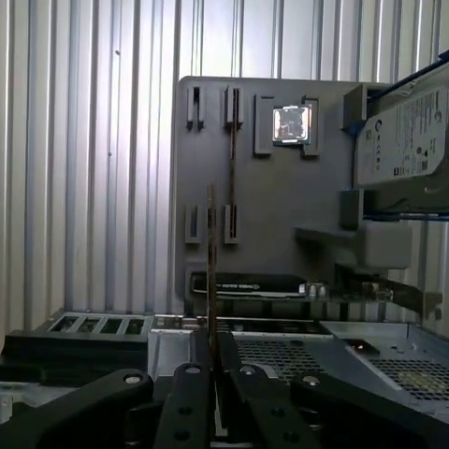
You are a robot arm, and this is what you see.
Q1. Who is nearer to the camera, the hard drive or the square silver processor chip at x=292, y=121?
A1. the hard drive

